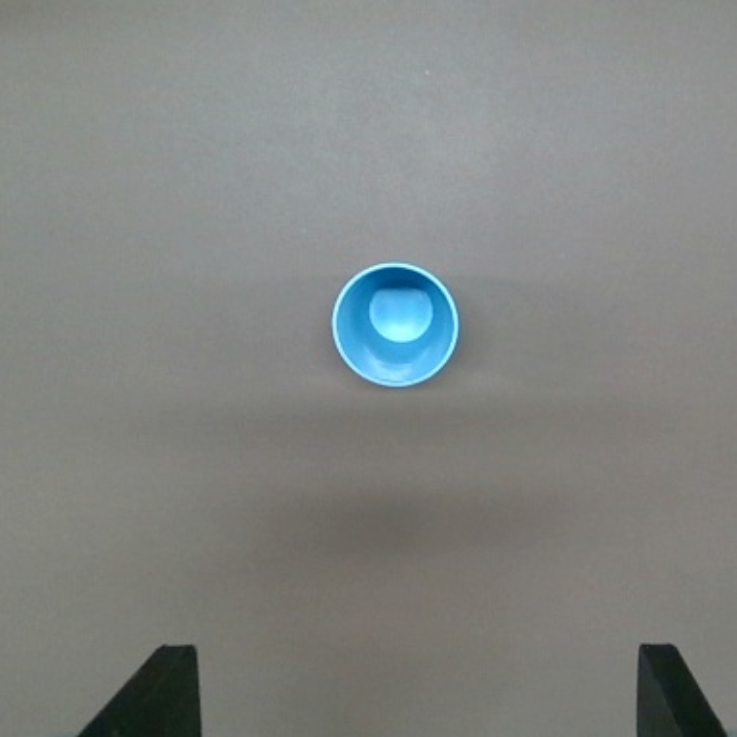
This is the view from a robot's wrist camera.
Operator: Determine the lateral and vertical displacement of the end effector required to align it with the blue cup near (395,314) in the gripper frame. (in cm) A rough figure will do.
Robot: Move 4cm to the left and 8cm up to align with the blue cup near (395,314).
Operator: Looking down the gripper's axis, how far ahead of the tips is the blue cup near (395,314) in cm? A rough figure will do.
Robot: About 40cm, forward only.
